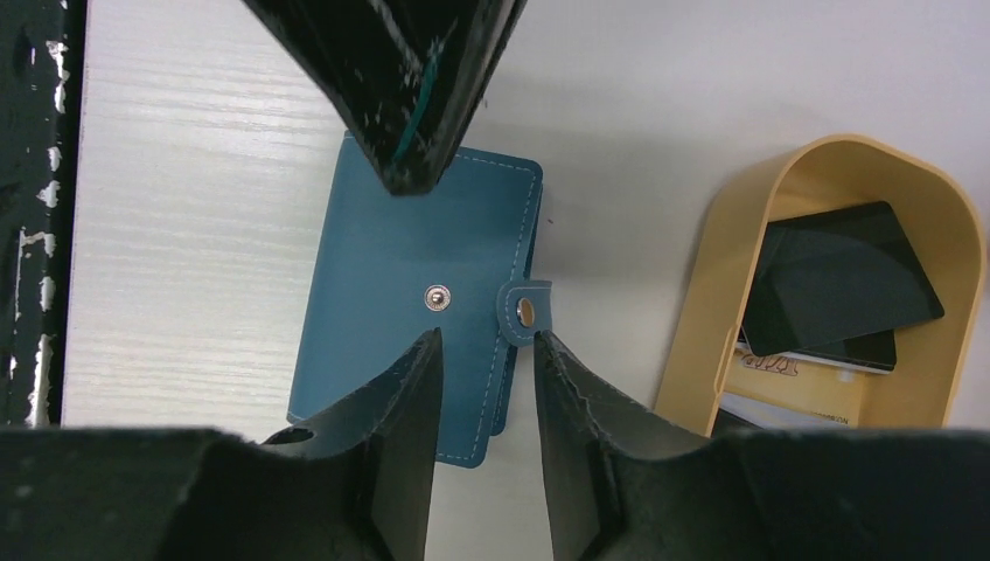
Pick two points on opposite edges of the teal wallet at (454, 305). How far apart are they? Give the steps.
Real size ≈ 8.3 cm
Edge pixels: (313, 277), (550, 324)
Apparent size = √((550 - 313)² + (324 - 277)²) = 242 px
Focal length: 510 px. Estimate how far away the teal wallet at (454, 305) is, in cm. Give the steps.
Distance = focal length · real size / apparent size = 510 · 8.3 / 242 = 17.5 cm
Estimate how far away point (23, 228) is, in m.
0.170
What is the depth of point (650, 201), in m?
0.214
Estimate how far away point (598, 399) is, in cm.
9.2
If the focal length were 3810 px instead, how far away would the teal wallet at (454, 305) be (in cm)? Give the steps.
Distance = focal length · real size / apparent size = 3810 · 8.3 / 242 = 130.7 cm
